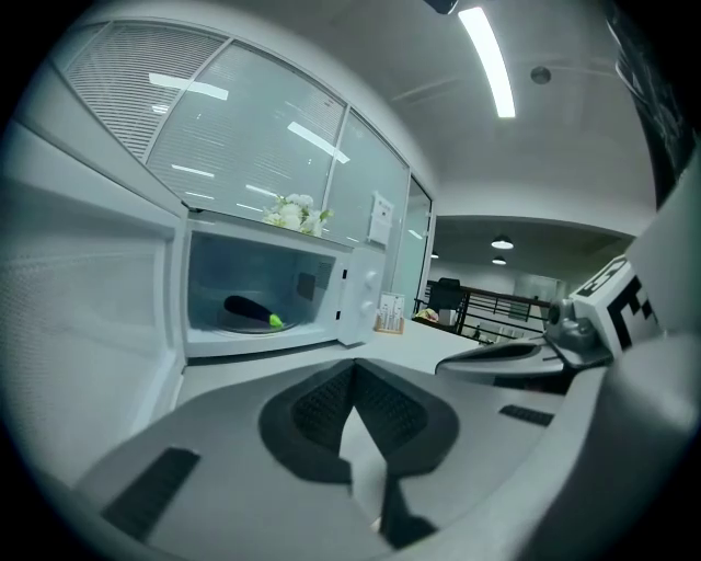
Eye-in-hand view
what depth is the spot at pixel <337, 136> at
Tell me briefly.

104.5 centimetres or so.

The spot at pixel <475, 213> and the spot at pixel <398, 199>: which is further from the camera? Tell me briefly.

The spot at pixel <475, 213>, by depth.

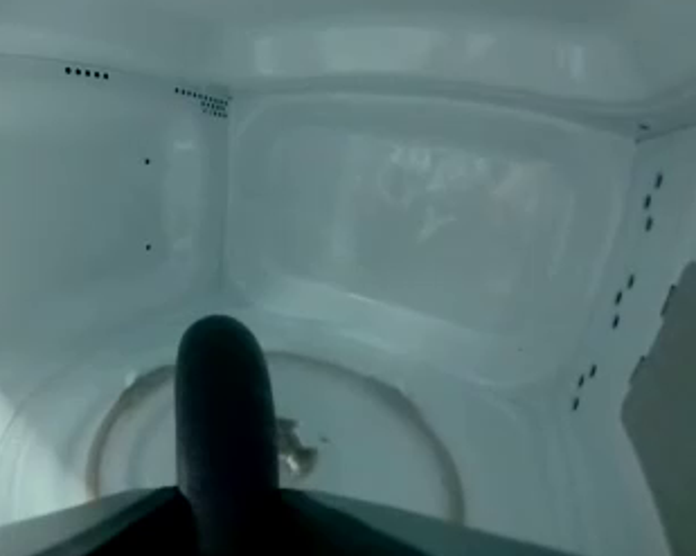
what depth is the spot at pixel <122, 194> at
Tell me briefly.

19.5 centimetres or so.

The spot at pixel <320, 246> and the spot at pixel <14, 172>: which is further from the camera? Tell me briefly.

The spot at pixel <320, 246>, by depth.

